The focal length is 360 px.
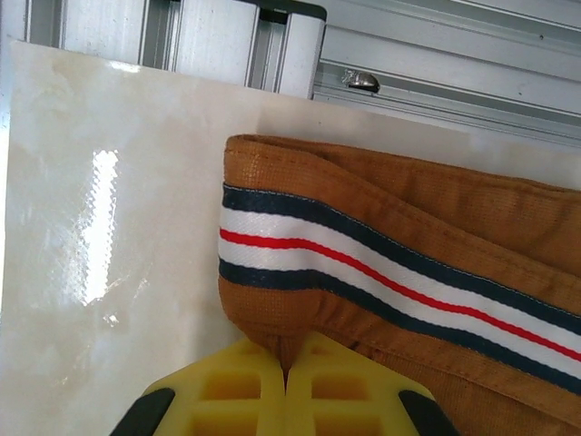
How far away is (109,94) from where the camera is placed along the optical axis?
3.25 inches

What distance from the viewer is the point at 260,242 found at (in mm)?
75

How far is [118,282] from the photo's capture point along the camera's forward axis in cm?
9.0

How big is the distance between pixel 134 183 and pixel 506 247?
9.4 centimetres

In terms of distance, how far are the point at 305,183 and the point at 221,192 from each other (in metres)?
0.024

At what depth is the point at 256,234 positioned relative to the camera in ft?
0.244

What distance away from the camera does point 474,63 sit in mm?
106

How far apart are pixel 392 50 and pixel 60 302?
0.114 meters

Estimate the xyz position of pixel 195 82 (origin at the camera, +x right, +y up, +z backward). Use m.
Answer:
(-0.021, 0.033, -0.084)

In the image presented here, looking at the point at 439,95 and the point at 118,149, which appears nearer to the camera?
the point at 118,149

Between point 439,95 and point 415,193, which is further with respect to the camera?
point 439,95

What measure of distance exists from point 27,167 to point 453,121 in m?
0.120

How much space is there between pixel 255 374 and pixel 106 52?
88mm

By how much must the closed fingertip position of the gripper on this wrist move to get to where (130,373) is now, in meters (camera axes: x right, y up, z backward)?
(-0.042, -0.006, 0.000)

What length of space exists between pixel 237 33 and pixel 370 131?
4.5cm

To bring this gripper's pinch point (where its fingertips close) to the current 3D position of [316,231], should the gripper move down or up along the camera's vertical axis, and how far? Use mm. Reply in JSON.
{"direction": "up", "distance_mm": 32}

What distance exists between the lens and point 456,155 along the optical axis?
0.091m

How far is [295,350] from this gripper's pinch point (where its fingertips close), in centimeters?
1.5

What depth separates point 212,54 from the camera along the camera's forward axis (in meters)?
0.096

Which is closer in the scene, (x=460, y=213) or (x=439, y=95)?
(x=460, y=213)

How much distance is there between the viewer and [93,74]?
0.268ft

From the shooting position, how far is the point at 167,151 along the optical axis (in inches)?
3.36

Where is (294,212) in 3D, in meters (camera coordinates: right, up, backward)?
(0.002, 0.002, -0.075)

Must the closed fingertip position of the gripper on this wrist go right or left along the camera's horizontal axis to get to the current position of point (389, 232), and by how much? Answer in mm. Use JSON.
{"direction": "right", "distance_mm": 24}

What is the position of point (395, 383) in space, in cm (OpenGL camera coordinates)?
(2.1, -3.0, -6.6)
